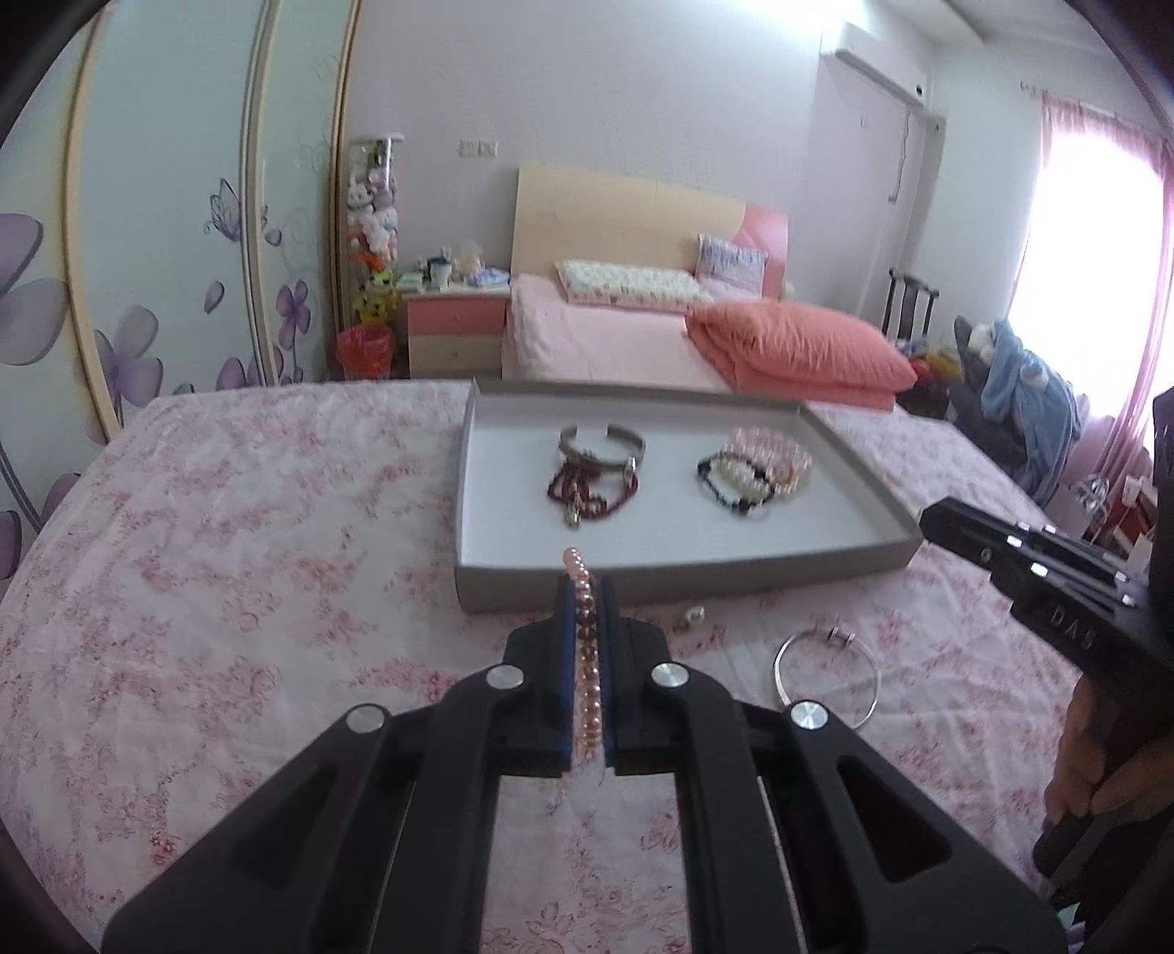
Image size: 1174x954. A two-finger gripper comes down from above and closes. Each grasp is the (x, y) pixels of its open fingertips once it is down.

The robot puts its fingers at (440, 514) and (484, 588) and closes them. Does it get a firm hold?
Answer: No

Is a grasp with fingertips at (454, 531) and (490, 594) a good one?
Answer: No

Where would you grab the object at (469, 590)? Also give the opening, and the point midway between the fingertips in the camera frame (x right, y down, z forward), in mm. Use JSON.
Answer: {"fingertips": [[411, 597], [506, 547]], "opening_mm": 62, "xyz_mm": [-67, 50, 231]}

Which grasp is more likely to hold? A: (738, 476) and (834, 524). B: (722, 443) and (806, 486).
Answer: B

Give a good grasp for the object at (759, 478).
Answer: [[716, 445], [806, 489]]

